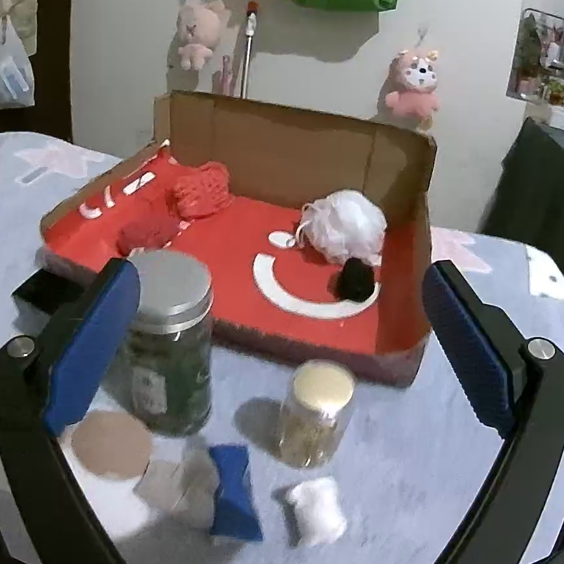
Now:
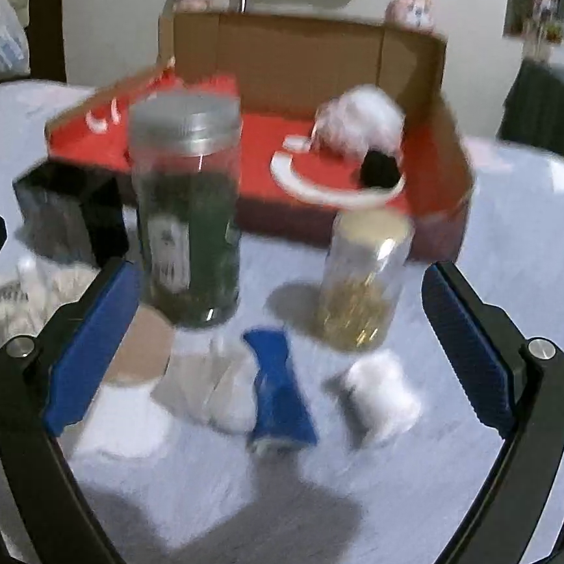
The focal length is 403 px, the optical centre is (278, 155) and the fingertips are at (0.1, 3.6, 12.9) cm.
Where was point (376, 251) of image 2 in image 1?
[322, 411]
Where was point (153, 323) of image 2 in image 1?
[135, 428]
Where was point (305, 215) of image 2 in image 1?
[277, 339]
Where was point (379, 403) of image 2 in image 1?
[313, 520]
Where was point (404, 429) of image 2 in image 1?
[331, 540]
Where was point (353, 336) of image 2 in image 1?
[302, 459]
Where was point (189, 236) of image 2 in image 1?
[165, 382]
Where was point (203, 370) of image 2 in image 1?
[174, 478]
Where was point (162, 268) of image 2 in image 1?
[143, 397]
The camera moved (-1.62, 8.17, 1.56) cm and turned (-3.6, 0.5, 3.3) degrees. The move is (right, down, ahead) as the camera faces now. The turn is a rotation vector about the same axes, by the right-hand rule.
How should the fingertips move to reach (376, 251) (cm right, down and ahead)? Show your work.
Same point in image 1: (322, 411)
Lens distortion: too large to triangulate
Depth ≈ 17.7 cm
Right of the camera ≈ 4.5 cm
Down from the camera ≈ 4.4 cm
From the fingertips = (right, down, depth) − fingertips = (4.5, 4.4, 17.7) − (0.1, 3.6, 12.9) = (4.4, 0.8, 4.8) cm
Between the fingers? no
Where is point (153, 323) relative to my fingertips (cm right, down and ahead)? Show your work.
Same point in image 1: (135, 428)
Lens distortion: too large to triangulate
Depth ≈ 20.3 cm
Right of the camera ≈ -7.0 cm
Down from the camera ≈ 9.3 cm
From the fingertips = (right, down, depth) − fingertips = (-7.0, 9.3, 20.3) − (0.1, 3.6, 12.9) = (-7.1, 5.7, 7.4) cm
Between the fingers? no
